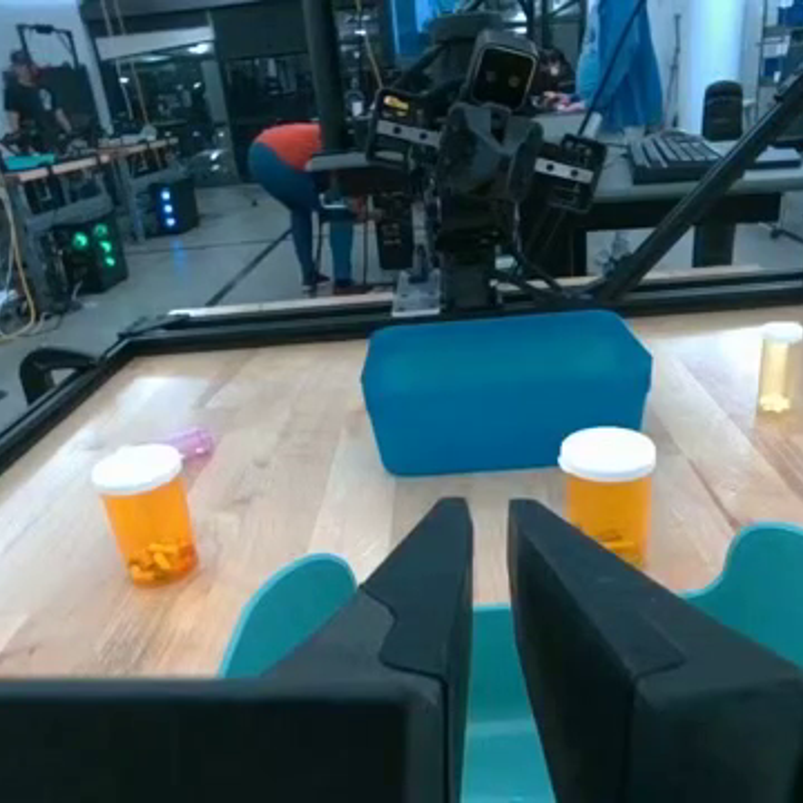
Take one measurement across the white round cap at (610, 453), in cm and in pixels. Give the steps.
Real span ≈ 4.3 cm
Edge pixels: (560, 453), (654, 453)
Span in the image = 654 − 560 = 94 px
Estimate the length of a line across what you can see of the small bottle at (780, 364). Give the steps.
Real span ≈ 6.4 cm
Edge pixels: (778, 412), (782, 323)
Span in the image = √((782 − 778)² + (412 − 323)²) = 89 px
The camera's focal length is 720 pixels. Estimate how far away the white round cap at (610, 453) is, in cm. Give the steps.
Depth = focal length × real span / span in the image = 720 × 4.3 / 94 = 32.9 cm
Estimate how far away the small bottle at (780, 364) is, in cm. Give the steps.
Depth = focal length × real span / span in the image = 720 × 6.4 / 89 = 51.8 cm
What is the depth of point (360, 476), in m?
0.480
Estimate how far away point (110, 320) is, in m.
4.155
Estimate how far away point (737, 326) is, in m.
0.683
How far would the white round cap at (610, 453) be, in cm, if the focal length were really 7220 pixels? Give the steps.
Depth = focal length × real span / span in the image = 7220 × 4.3 / 94 = 330.3 cm
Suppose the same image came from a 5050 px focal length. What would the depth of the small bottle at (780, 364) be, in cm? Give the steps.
Depth = focal length × real span / span in the image = 5050 × 6.4 / 89 = 363.1 cm
